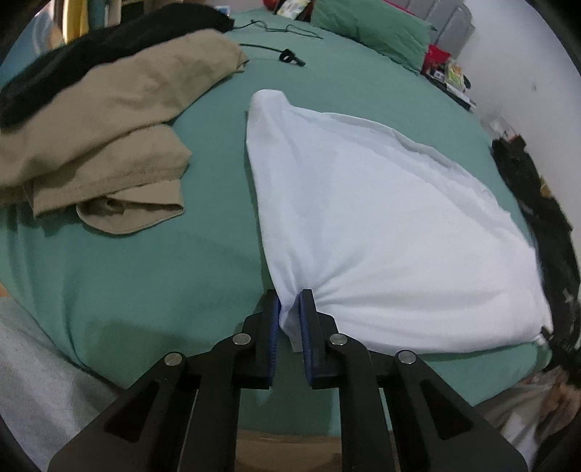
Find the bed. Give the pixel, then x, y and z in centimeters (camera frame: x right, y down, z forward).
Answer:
(145, 276), at (-8.1, 2.3, 11.0)

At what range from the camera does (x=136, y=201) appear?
0.116 meters

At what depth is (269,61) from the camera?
0.295m

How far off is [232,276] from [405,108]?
1.523ft

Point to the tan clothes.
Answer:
(102, 138)

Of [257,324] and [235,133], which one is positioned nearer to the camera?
[257,324]

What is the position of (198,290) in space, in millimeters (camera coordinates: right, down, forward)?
(-49, 29, 116)

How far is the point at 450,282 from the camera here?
6.07 inches

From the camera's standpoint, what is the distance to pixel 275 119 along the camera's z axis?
0.182 meters

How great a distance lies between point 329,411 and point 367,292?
78 mm

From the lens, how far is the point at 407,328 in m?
0.128

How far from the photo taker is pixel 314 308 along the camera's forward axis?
0.100 meters

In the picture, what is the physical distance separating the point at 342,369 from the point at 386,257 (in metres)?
0.104

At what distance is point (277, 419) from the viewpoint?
92 mm

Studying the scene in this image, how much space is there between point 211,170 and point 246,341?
0.126 metres

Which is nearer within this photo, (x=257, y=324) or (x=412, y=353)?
(x=412, y=353)

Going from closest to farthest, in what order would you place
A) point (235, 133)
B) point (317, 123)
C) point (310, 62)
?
point (235, 133) < point (317, 123) < point (310, 62)

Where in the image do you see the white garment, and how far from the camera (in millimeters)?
(381,235), 159 millimeters

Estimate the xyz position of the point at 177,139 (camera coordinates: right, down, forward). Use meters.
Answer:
(-0.083, -0.074, 0.144)

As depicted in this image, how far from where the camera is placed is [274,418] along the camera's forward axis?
92 millimetres
